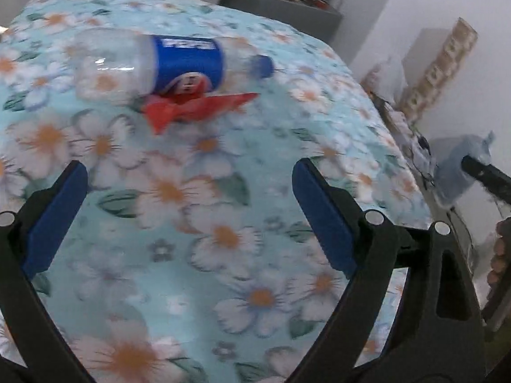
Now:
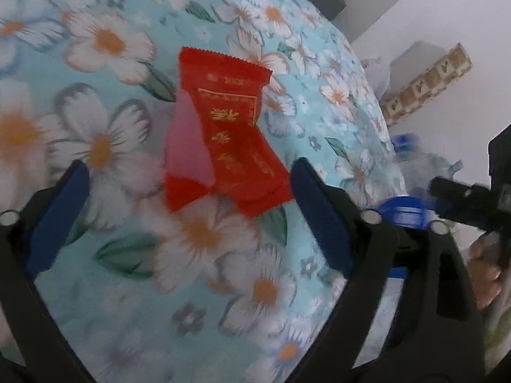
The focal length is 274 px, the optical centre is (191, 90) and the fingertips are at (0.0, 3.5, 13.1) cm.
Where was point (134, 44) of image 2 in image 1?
[122, 82]
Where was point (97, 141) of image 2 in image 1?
[100, 139]
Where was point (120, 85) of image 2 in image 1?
[113, 107]
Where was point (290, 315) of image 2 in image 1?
[259, 265]
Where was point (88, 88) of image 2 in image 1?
[93, 111]
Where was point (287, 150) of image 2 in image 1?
[248, 139]
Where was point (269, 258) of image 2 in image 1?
[230, 213]
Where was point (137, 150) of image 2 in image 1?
[125, 143]
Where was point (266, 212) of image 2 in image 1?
[226, 179]
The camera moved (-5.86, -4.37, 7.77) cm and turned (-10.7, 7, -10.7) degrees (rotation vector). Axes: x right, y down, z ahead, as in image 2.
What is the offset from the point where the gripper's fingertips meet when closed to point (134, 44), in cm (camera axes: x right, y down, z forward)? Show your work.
Match in image 1: (122, 82)
Lens distortion: small
Without the rotation = (122, 82) rotated by (10.7, -7, 10.7) degrees = (91, 12)
Parallax in x = 91 - 134 = -43 px
Pixels from centre = 91 - 191 = -100 px
Depth = (focal length * move right - pixels from centre * move ahead) / parallax = (274 * (-5.86) - (-100) * 7.77) / (-43) = (-1605.64 - (-777)) / (-43) = -828.64 / (-43) = 19.3 cm
Right of the camera = (x - centre x) * depth / focal length = (134 - 191) * 19.3 / 274 = -4.0 cm
Down from the camera = (y - centre y) * depth / focal length = (44 - 90) * 19.3 / 274 = -3.2 cm
From the fingertips = (right, down, depth) - fingertips = (-4.0, -3.2, 19.3) - (0.0, 3.5, 13.1) = (-4.0, -6.7, 6.2) cm
Between the fingers? no
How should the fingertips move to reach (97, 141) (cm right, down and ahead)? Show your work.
Match in image 1: (100, 139)
Lens distortion: small
Without the rotation = (100, 139) rotated by (10.7, -7, 10.7) degrees = (59, 67)
Parallax in y = 67 - 141 = -74 px
Pixels from centre = 67 - 90 = -23 px
Depth = (focal length * move down - pixels from centre * move ahead) / parallax = (274 * (-4.37) - (-23) * 7.77) / (-74) = (-1197.38 - (-178.71)) / (-74) = -1018.67 / (-74) = 13.8 cm
Right of the camera ~ -5.0 cm
Down from the camera ~ 2.8 cm
From the fingertips = (right, down, depth) - fingertips = (-5.0, 2.8, 13.8) - (0.0, 3.5, 13.1) = (-5.0, -0.7, 0.7) cm
Between the fingers? maybe
